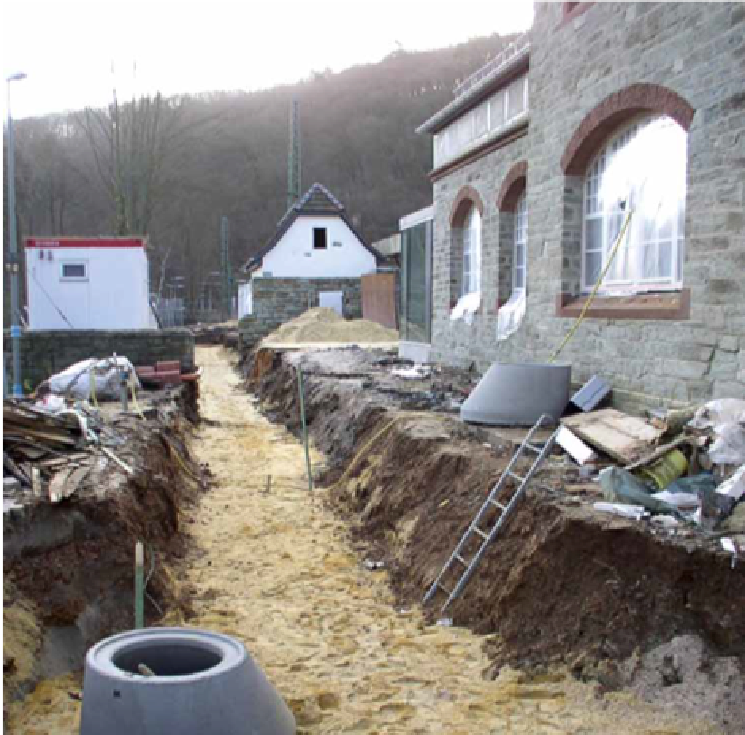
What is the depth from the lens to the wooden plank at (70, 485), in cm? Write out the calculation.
Edge pixels: (78, 467), (51, 502)
True size parallel to the image plane ≈ 35.9 cm
Size in the image = √((78 - 51)² + (502 - 467)²) = 44 px
Focal length ≈ 780 px
Distance from the camera = focal length × true size / size in the image = 780 × 35.9 / 44 = 636.4 cm
